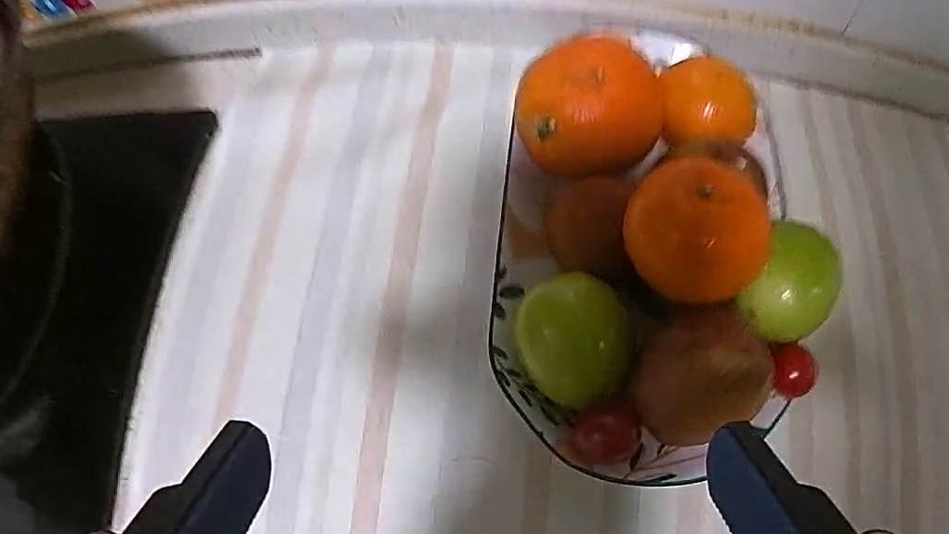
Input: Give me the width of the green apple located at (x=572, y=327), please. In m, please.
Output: ~0.050 m.
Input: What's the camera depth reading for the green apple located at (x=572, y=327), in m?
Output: ~0.236 m.
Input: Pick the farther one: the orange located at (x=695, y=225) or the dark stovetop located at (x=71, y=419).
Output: The dark stovetop.
